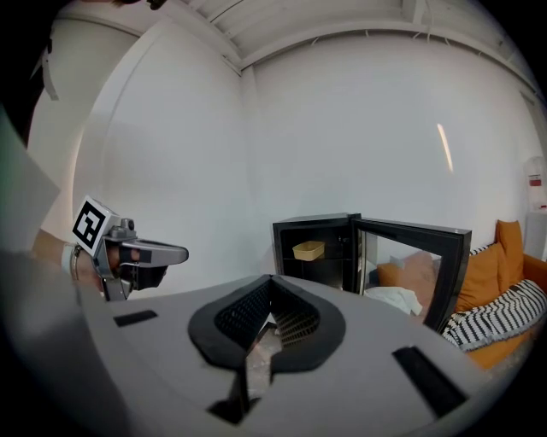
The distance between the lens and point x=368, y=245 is 38.8 centimeters.
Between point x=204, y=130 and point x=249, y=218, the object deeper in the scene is point x=249, y=218.
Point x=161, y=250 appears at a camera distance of 15.9 centimeters.
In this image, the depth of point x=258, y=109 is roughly 98.6 centimeters.
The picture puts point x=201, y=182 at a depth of 66.9 centimeters.
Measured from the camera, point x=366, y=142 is 68.4 centimeters away.
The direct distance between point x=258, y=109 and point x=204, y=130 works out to 60.1 centimeters.
